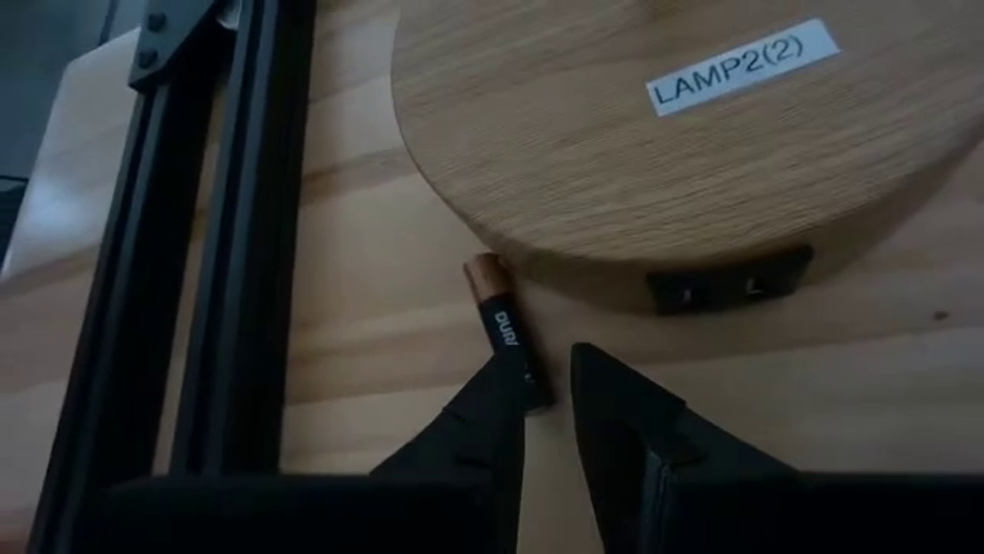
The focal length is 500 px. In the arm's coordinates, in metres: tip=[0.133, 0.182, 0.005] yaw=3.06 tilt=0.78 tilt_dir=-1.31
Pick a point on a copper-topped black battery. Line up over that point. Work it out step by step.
Copper-topped black battery: pixel (508, 333)
Going straight down, the gripper lands at: (554, 379)
Offset right in the image ≈ -0.011 m
Offset up in the image ≈ 0.011 m
Image right, in the arm's axes = (cos(yaw), sin(yaw)) = (cos(3.06), sin(3.06)) = (-0.997, 0.082)
Image up, in the arm's axes = (-sin(yaw), cos(yaw)) = (-0.082, -0.997)
Move = offset right × image right + offset up × image up = -0.011 × (-0.997, 0.082) + 0.011 × (-0.082, -0.997) = (0.010, -0.012) m
Target = tip + move = (0.133, 0.182) + (0.010, -0.012) = (0.143, 0.170) m
Distance to move = √(0.010² + (-0.012)²) = 0.016 m
Lined up before the move (within 0.02 m)? 0.016 < 0.02, so yes
